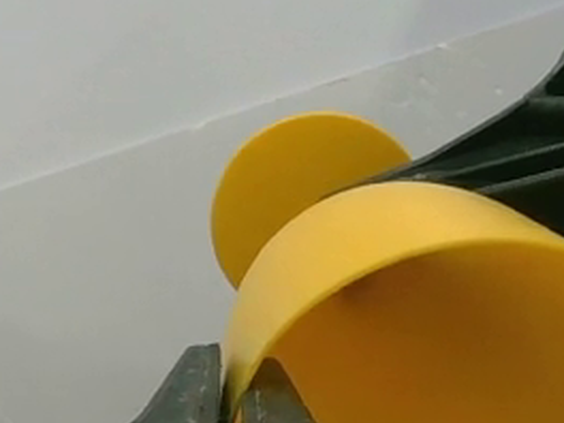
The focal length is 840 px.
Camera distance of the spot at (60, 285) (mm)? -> 568 millimetres
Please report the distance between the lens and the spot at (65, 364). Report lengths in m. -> 0.561 metres
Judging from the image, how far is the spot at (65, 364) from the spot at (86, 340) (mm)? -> 22 millimetres
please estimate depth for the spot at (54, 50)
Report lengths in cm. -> 58.7 centimetres
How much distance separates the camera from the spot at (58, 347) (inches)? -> 22.1 inches
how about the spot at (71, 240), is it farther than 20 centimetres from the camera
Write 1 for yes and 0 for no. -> 1
